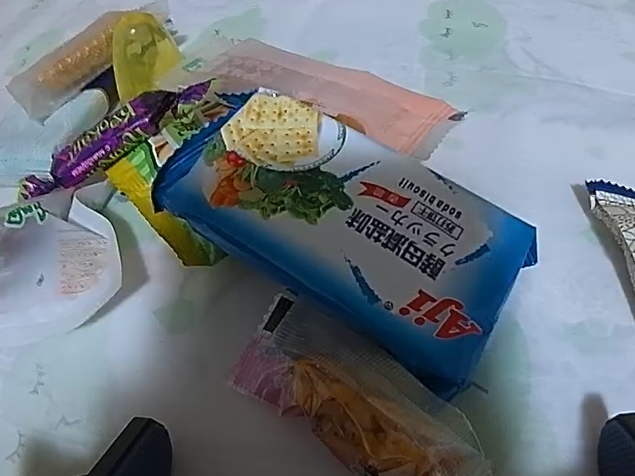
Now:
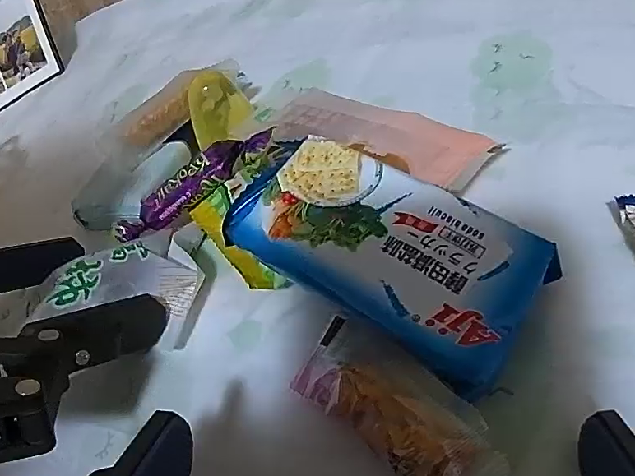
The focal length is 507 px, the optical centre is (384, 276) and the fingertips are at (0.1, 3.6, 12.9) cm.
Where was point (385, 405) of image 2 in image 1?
[355, 408]
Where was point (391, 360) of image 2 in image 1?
[357, 353]
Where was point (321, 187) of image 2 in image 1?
[273, 148]
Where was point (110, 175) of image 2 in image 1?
[18, 125]
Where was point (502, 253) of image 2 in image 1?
[482, 235]
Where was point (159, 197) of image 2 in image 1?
[75, 151]
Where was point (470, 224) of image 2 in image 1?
[446, 200]
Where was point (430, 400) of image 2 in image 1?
[408, 402]
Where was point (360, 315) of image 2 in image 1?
[319, 298]
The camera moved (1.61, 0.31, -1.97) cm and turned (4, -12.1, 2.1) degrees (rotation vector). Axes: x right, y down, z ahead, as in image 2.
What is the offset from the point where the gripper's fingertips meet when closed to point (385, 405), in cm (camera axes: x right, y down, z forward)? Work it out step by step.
Match in image 1: (355, 408)
Lens distortion: small
With the camera's turn undone = (355, 408) rotated by (-4, 12.1, -2.1) degrees = (469, 447)
Disparity in x = 469 − 385 = 84 px
Pixels from centre = 469 − 384 = 85 px
Depth = (focal length × move right − pixels from centre × move ahead) ÷ disparity = (507 × 1.61 − 85 × (-1.97)) ÷ 84 = (816.27 − (-167.45)) ÷ 84 = 983.72 ÷ 84 = 11.7 cm
Right of the camera = (x − centre x) × depth ÷ focal length = (385 − 384) × 11.7 ÷ 507 = 0.0 cm
Down from the camera = (y − centre y) × depth ÷ focal length = (405 − 276) × 11.7 ÷ 507 = 3.0 cm
Offset = (right, down, depth) − fingertips = (0.0, 3.0, 11.7) − (0.1, 3.6, 12.9) = (-0.1, -0.6, -1.2) cm
If I closed now, would that point be between the fingertips? yes
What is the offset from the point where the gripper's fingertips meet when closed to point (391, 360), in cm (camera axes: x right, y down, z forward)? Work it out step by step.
Match in image 1: (357, 353)
Lens distortion: small
With the camera's turn undone = (357, 353) rotated by (-4, 12.1, -2.1) degrees = (469, 390)
Disparity in x = 469 − 391 = 78 px
Pixels from centre = 469 − 384 = 85 px
Depth = (focal length × move right − pixels from centre × move ahead) ÷ disparity = (507 × 1.61 − 85 × (-1.97)) ÷ 78 = (816.27 − (-167.45)) ÷ 78 = 983.72 ÷ 78 = 12.6 cm
Right of the camera = (x − centre x) × depth ÷ focal length = (391 − 384) × 12.6 ÷ 507 = 0.2 cm
Down from the camera = (y − centre y) × depth ÷ focal length = (360 − 276) × 12.6 ÷ 507 = 2.1 cm
Offset = (right, down, depth) − fingertips = (0.2, 2.1, 12.6) − (0.1, 3.6, 12.9) = (0.1, -1.5, -0.3) cm
If I closed now, would that point be between the fingertips? maybe
